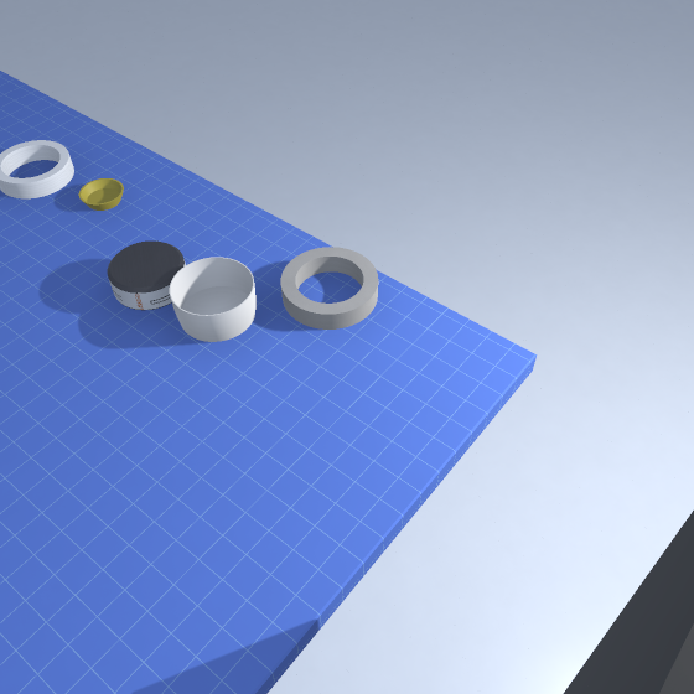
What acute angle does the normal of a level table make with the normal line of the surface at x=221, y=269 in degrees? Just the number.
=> 87
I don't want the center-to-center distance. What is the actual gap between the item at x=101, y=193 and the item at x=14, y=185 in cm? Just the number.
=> 4
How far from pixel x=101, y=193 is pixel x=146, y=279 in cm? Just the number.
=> 22
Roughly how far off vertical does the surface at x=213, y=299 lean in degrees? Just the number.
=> 90
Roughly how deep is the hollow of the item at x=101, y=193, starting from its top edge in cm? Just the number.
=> 1
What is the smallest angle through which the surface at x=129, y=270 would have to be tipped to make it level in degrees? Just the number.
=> 0
